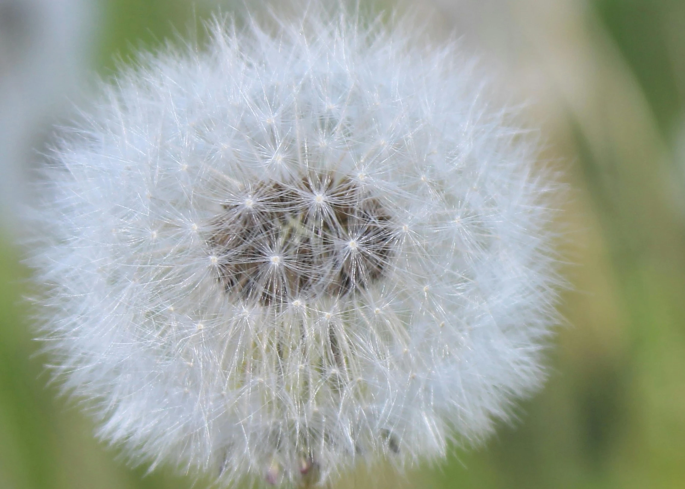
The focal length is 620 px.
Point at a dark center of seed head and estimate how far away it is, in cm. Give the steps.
Pixel: (301, 240)
Edge pixels: (213, 253), (392, 228)
Size in the image = √((392 - 213)² + (253 - 228)²) = 181 px
Physical size ≈ 1.5 cm
Depth = focal length × physical size / size in the image = 620 × 1.5 / 181 = 5.1 cm
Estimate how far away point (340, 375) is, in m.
0.053
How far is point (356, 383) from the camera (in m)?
0.054
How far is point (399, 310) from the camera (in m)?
0.054
